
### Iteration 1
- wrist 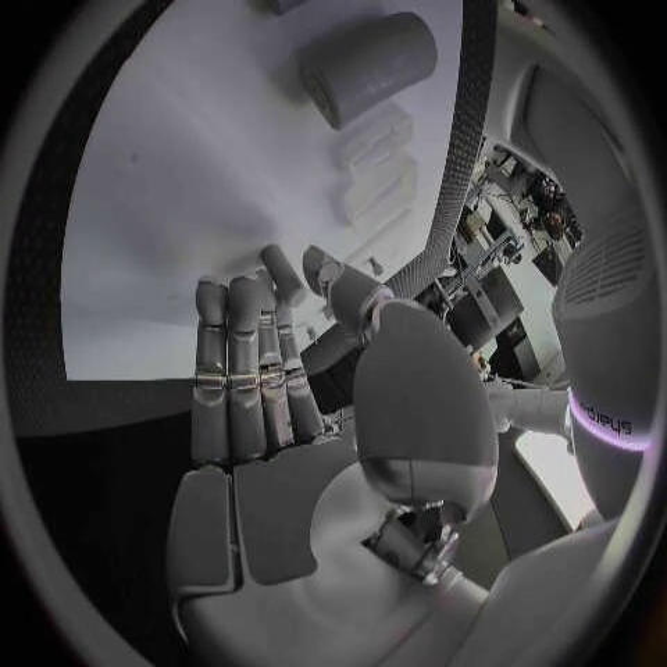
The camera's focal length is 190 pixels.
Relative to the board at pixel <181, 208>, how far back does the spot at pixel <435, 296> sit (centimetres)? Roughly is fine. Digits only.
134

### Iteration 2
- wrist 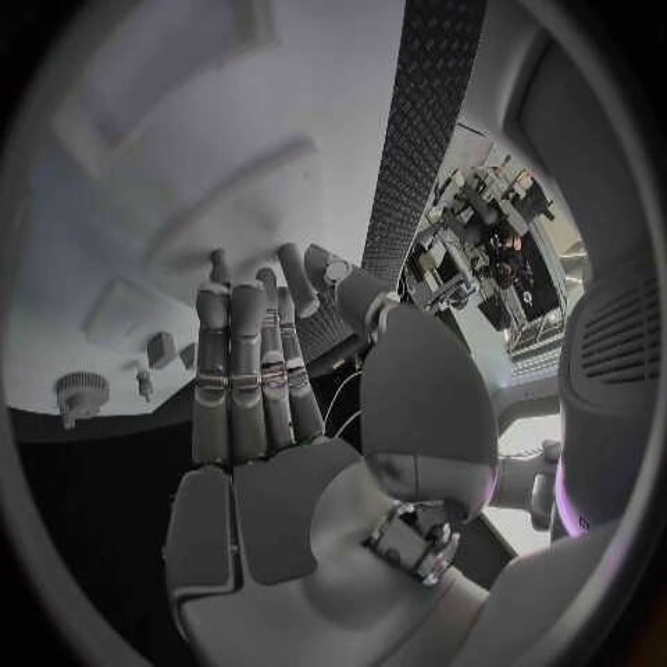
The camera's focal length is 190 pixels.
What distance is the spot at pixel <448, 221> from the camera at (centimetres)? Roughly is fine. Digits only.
188

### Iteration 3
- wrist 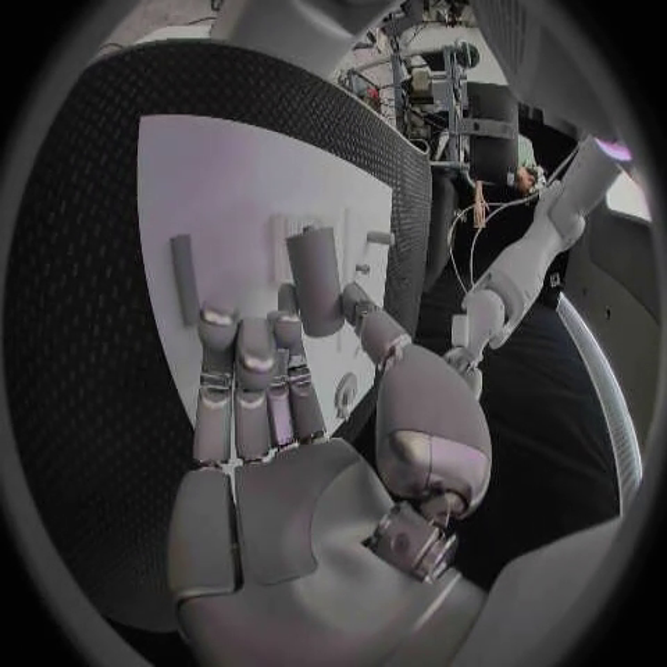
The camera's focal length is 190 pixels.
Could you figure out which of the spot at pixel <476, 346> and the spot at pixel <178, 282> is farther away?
spot at pixel <476, 346>
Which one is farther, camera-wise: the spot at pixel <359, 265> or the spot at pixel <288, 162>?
spot at pixel <359, 265>
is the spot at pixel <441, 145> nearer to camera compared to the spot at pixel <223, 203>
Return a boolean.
false
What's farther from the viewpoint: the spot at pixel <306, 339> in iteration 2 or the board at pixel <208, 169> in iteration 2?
spot at pixel <306, 339> in iteration 2

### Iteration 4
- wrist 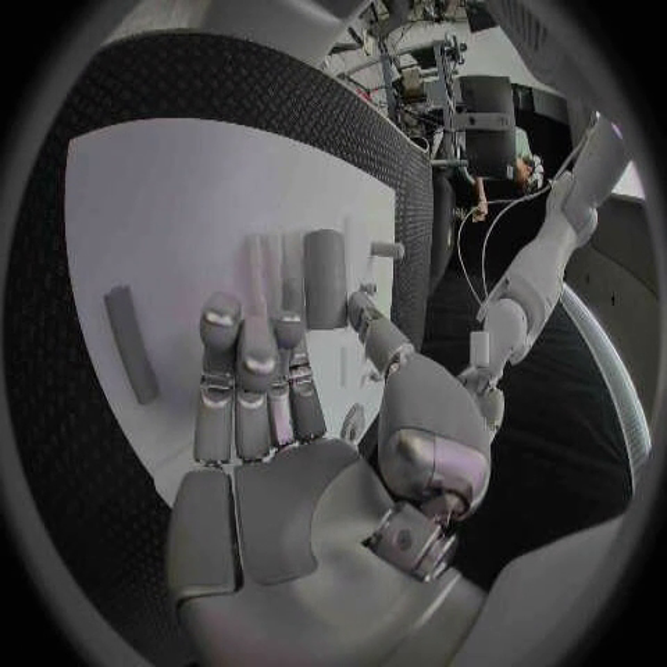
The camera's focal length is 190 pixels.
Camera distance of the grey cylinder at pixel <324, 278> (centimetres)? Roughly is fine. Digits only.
14
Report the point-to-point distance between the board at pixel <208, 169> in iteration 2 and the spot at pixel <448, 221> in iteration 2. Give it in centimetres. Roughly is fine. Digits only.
259
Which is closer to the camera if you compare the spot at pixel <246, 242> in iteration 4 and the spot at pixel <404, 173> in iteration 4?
spot at pixel <246, 242> in iteration 4
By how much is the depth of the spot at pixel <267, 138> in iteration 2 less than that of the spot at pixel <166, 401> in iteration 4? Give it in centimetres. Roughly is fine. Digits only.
2
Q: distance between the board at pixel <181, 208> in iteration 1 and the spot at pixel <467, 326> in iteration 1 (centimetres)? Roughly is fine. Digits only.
149
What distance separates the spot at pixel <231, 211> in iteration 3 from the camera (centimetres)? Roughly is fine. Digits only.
13
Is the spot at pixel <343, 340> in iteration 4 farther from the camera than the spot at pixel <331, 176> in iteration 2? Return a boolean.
true
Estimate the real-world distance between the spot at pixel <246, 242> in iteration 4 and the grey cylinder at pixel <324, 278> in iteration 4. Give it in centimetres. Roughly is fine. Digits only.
6
